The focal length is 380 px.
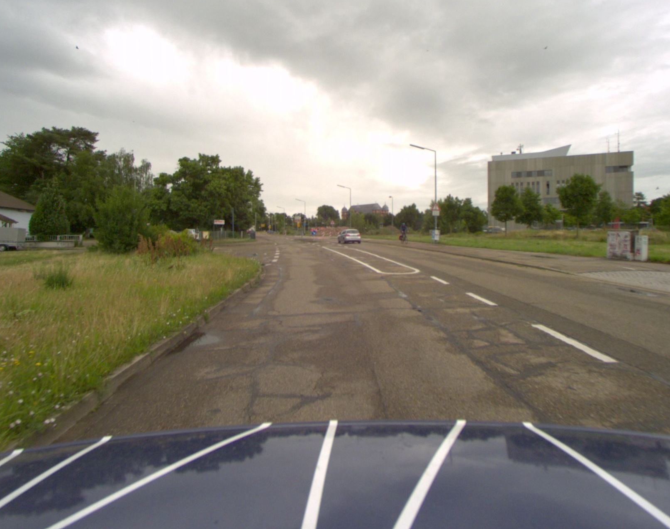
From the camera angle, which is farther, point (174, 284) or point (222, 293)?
point (174, 284)

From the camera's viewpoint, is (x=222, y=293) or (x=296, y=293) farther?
(x=296, y=293)

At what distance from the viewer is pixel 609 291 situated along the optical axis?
31.6 ft

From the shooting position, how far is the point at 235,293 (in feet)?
29.9

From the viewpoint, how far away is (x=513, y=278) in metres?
12.2

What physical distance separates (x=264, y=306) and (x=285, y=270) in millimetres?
7092

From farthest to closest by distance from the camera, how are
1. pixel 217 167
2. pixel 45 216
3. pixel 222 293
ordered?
pixel 217 167
pixel 45 216
pixel 222 293

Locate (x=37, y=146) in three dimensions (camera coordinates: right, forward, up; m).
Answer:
(-50.62, 62.71, 20.19)

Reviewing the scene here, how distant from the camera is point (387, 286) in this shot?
11115 millimetres

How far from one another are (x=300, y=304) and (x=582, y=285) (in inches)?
307

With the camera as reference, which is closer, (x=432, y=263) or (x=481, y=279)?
(x=481, y=279)

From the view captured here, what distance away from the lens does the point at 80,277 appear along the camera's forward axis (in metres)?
9.95

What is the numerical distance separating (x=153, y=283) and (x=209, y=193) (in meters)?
32.1

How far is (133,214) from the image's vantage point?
19.7 m

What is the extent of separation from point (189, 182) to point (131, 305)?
36438mm

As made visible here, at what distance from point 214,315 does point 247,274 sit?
4.30 meters

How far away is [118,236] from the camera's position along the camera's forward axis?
19440 millimetres

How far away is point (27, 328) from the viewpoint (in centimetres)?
510

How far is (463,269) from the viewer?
15.2 metres

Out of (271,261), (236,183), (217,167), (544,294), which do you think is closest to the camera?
(544,294)

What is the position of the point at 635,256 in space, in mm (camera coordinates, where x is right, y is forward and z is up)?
(10851, 13645, 320)

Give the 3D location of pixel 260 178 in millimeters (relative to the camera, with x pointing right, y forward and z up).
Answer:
(-15156, 75764, 17550)

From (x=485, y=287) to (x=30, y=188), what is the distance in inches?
2849
